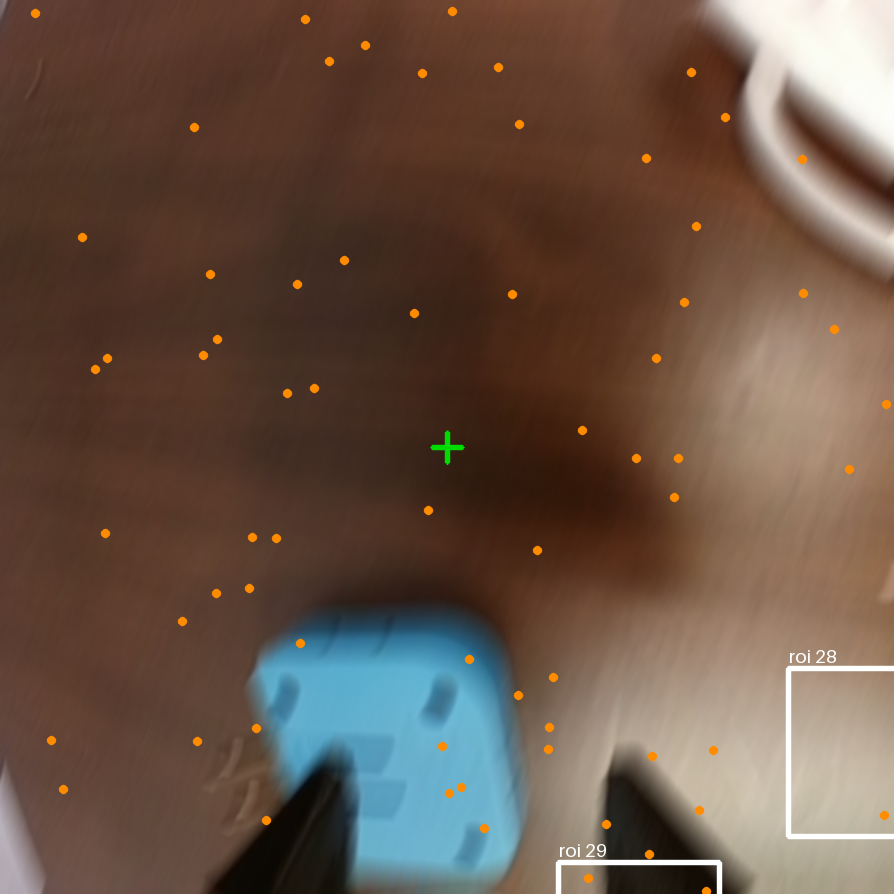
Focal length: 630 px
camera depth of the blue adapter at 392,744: 0.122 metres.
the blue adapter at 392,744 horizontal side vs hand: Left.
